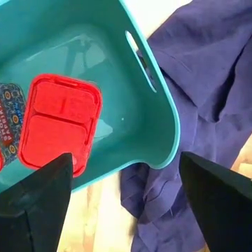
### Verify: TCP axis passes within 1.9 centimetres of the teal tray near column 160, row 105.
nope

### What is the projected distance from the fingertips to the teal tray near column 160, row 105 along the approach direction?
approximately 6.8 centimetres

